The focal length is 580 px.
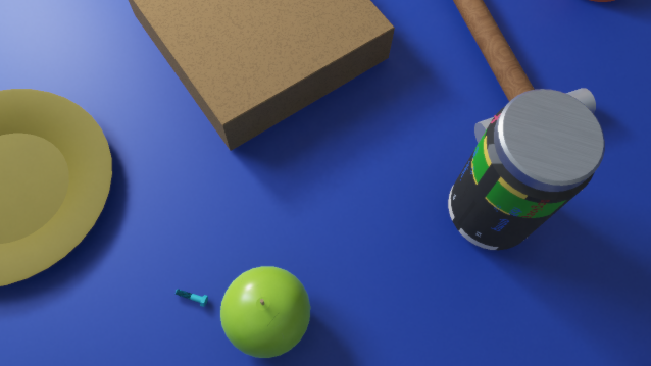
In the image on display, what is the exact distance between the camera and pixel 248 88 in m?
0.490

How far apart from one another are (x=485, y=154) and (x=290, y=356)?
21.4 cm

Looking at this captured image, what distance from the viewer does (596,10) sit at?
0.591m

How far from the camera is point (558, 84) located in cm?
55.6

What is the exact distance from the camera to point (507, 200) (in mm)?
395

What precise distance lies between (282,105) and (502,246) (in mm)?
221

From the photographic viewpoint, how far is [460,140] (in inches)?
20.89

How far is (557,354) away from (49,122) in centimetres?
46.7

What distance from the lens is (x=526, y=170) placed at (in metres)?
0.361

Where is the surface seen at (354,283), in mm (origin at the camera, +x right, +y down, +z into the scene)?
(24, 82, 478)

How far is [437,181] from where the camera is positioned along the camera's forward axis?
0.514 meters

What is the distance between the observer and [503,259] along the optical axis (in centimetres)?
48.9

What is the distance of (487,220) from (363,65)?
194 millimetres

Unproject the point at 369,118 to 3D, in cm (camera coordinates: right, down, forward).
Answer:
(4.1, -5.9, 53.7)

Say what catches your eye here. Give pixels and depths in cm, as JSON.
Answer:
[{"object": "box", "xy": [258, 23], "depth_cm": 51.5}, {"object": "jar", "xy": [526, 168], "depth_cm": 36.1}]
